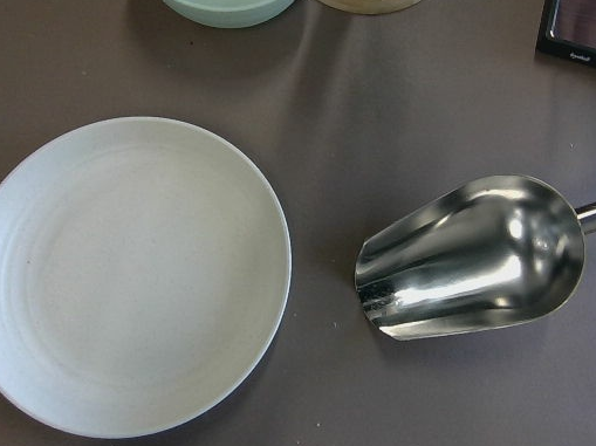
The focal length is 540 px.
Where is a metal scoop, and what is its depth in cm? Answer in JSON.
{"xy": [488, 258], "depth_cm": 35.8}
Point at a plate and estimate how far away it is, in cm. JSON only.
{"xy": [131, 258], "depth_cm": 36.6}
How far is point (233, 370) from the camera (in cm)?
34.2
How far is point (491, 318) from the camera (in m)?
0.348
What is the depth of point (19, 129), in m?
0.385
